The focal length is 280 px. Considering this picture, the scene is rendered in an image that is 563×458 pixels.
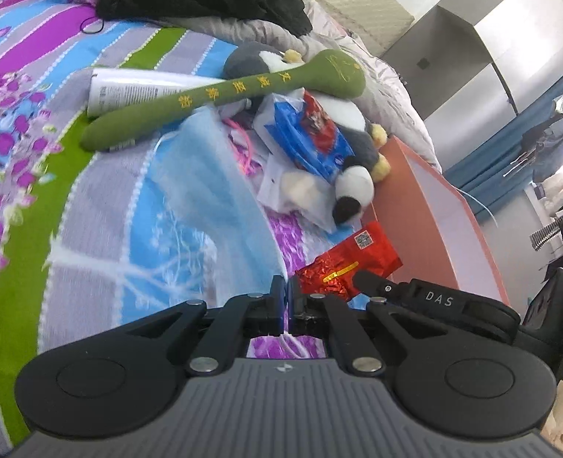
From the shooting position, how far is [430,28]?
4.740 ft

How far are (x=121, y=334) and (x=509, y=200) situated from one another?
102.22 inches

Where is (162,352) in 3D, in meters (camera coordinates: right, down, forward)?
(-0.031, 0.032, 0.062)

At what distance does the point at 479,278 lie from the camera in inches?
18.84

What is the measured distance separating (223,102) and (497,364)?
0.337 metres

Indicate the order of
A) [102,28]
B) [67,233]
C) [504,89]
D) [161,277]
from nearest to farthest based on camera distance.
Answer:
1. [67,233]
2. [161,277]
3. [102,28]
4. [504,89]

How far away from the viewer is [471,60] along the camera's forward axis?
1385 mm

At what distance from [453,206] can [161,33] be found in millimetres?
739

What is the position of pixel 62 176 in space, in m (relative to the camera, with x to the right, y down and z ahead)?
(-0.194, -0.044, 0.184)

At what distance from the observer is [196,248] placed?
9.85 inches

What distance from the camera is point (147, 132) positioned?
259 mm

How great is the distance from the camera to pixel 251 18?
46.8 cm

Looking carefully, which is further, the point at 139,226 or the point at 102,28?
the point at 102,28

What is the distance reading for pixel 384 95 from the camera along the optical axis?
86.6 centimetres

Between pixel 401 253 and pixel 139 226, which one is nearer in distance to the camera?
pixel 139 226

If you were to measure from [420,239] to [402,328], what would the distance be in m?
0.298

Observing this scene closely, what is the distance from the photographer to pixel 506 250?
175.0cm
